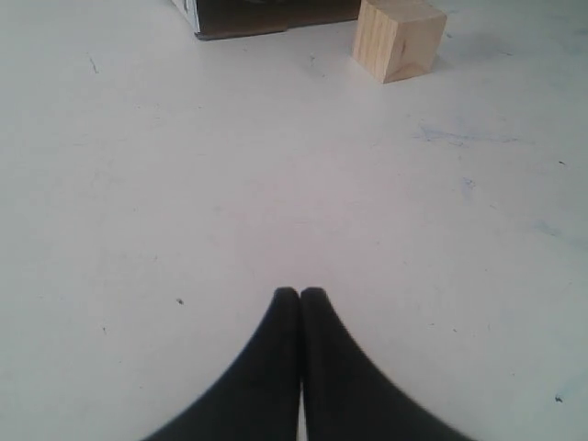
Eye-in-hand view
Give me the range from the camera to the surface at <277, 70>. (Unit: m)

The depth is 0.45 meters.

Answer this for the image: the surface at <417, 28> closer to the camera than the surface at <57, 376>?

nope

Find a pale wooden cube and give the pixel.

<397, 38>

